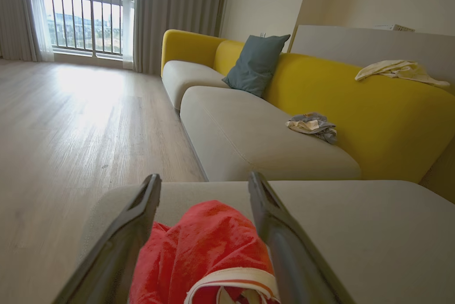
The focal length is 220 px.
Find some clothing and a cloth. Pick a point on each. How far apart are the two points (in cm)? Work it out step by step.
Clothing: pixel (310, 123), depth ≈ 92.0 cm
Cloth: pixel (404, 69), depth ≈ 84.1 cm
Gap across the image ≈ 40.2 cm
Depth gap = 92.0 − 84.1 = 7.9 cm
Straight-line distance = √(gap across the image² + depth gap²) = √(40.2² + 7.9²) = 41.0 cm
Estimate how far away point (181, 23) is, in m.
3.012
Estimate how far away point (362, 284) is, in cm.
34.7
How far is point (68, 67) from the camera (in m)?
2.754
